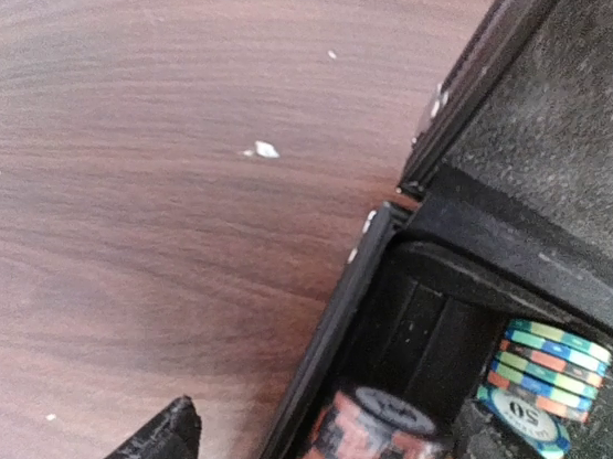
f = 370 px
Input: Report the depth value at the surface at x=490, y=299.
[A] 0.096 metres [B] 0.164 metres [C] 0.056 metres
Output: A
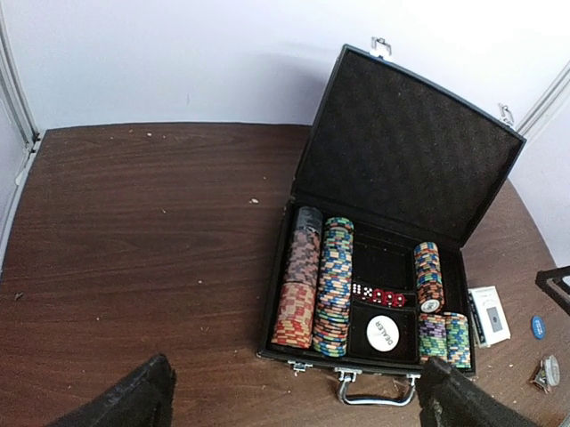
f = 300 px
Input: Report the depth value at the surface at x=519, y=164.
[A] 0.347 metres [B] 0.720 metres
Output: B
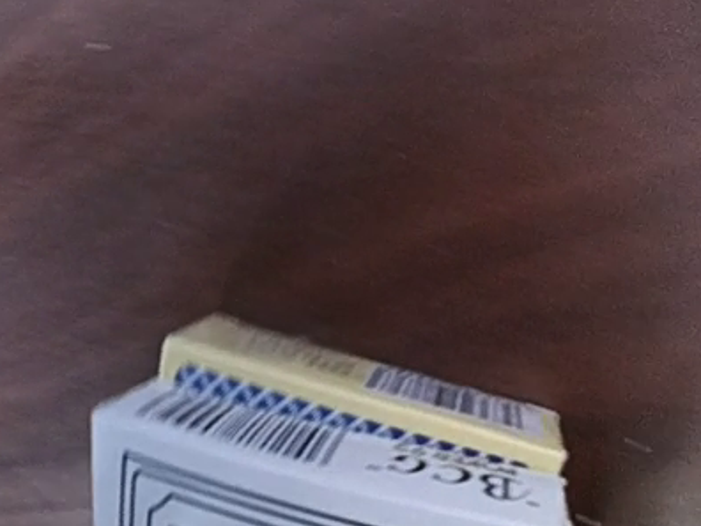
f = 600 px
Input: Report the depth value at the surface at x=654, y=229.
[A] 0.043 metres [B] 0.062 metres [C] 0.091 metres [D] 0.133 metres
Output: C
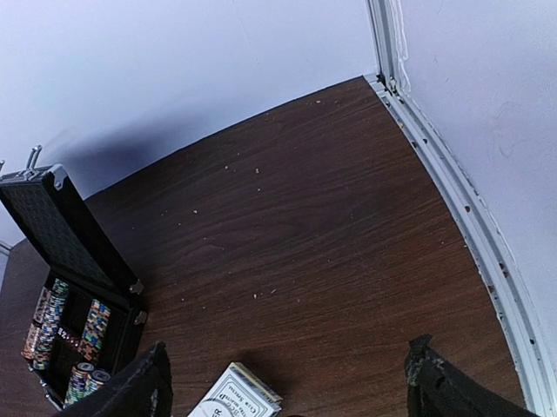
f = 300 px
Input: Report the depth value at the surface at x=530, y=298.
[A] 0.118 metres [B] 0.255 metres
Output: B
